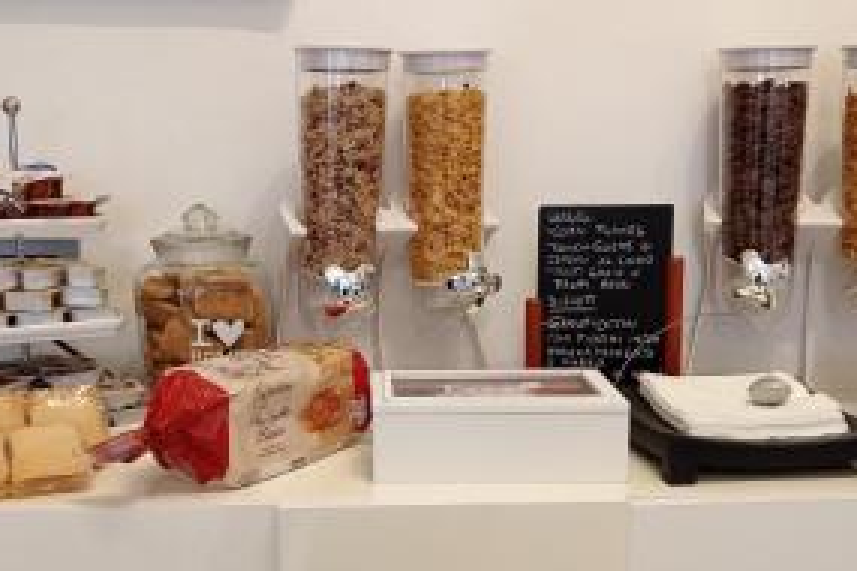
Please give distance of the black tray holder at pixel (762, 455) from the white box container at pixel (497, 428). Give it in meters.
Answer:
0.31
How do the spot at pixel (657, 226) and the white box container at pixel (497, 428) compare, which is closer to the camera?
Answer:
white box container at pixel (497, 428)
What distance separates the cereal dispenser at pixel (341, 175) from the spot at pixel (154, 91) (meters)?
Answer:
0.30
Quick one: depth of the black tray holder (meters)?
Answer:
2.09
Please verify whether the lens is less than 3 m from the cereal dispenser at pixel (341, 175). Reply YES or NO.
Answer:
YES
